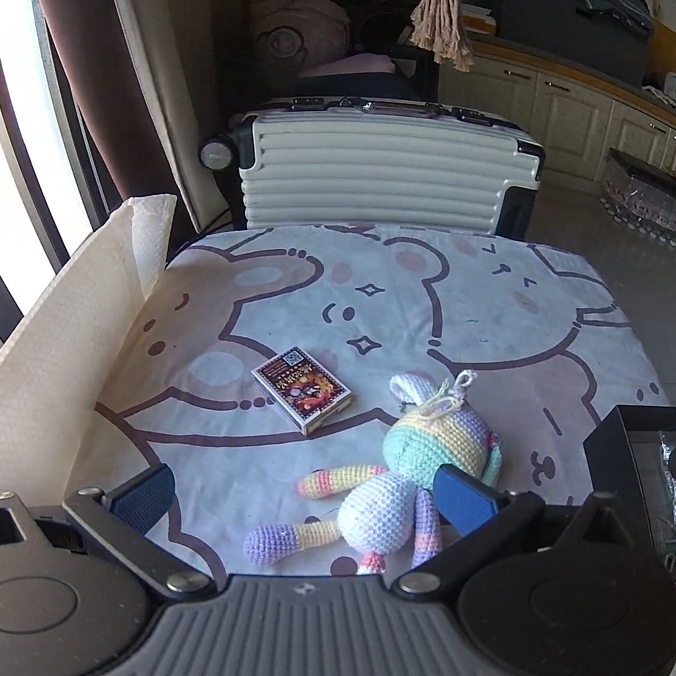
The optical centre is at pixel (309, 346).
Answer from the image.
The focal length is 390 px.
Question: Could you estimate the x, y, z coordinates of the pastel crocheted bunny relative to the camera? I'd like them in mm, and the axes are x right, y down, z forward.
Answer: (80, 94, 285)

